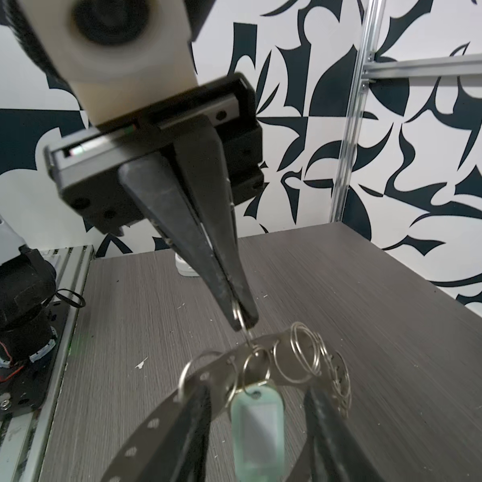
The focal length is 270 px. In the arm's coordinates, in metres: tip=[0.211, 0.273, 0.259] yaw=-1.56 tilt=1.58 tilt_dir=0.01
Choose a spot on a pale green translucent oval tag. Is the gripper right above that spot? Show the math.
Pale green translucent oval tag: pixel (256, 405)
Spot straight below the gripper: (254, 415)
Gap right in the picture ≈ 0.001 m
Gap up in the picture ≈ 0.003 m
Picture right, in the arm's axes = (cos(yaw), sin(yaw)) = (cos(-1.56), sin(-1.56)) = (0.011, -1.000)
Picture up, in the arm's axes = (-sin(yaw), cos(yaw)) = (1.000, 0.011)
Move = gap right × picture right + gap up × picture up = 0.001 × (0.011, -1.000) + 0.003 × (1.000, 0.011) = (0.003, -0.001) m
New position = tip + move = (0.211, 0.273) + (0.003, -0.001) = (0.214, 0.272) m
Distance to move = √(0.003² + (-0.001)²) = 0.003 m
Lined up (within 0.02 m)? 0.003 < 0.02, so yes
